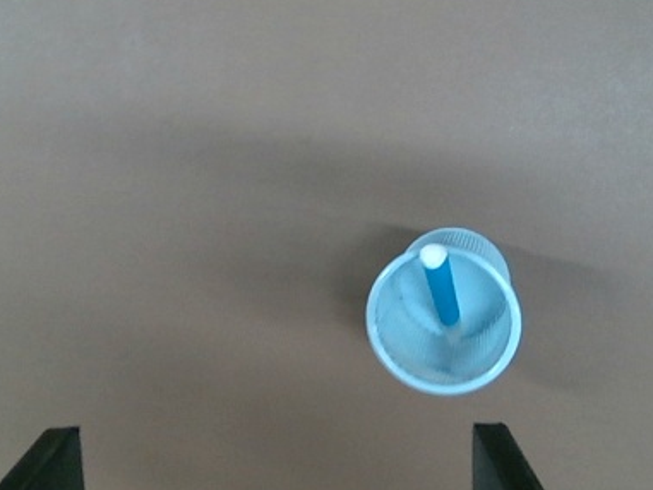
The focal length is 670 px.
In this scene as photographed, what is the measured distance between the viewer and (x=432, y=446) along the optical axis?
51.1 cm

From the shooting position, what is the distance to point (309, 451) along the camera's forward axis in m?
0.539

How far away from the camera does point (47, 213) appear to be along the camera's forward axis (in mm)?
577

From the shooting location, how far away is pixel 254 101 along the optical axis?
0.510 metres

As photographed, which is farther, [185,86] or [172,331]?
[172,331]

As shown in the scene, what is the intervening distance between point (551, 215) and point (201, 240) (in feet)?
0.885

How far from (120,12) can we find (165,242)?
19.3cm

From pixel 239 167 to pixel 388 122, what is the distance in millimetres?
124

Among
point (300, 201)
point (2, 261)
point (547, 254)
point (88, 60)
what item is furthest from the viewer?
point (2, 261)

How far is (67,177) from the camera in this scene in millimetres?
566

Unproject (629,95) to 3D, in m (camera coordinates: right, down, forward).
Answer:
(0.203, -0.101, 0.438)

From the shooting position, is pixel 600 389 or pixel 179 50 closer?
pixel 600 389

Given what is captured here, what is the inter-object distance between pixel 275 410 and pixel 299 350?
0.055m

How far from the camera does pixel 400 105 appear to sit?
48.1 cm

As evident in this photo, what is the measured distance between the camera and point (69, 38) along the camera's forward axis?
21.54 inches

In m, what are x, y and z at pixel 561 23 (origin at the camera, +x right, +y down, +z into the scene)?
(0.160, -0.152, 0.443)

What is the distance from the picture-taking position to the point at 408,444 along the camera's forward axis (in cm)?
51.6

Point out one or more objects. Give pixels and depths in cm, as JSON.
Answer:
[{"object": "light blue cup", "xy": [443, 310], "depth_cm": 45.1}]
